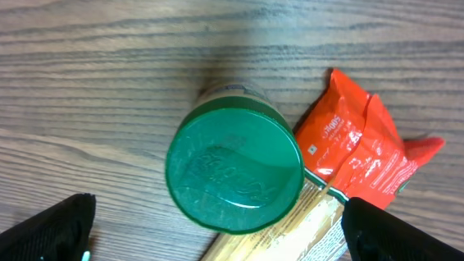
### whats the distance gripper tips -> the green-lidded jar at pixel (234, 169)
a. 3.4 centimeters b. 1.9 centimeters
b.

